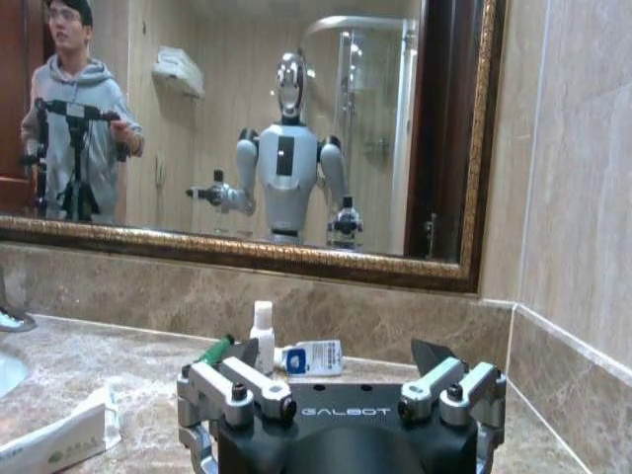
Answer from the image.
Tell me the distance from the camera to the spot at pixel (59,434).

37.8 cm

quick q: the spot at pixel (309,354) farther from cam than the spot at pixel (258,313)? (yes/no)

yes

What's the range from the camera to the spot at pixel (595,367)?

45.9 cm

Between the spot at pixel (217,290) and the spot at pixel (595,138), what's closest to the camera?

the spot at pixel (595,138)

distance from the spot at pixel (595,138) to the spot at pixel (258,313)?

58.0 cm

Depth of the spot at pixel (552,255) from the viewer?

59.5 cm

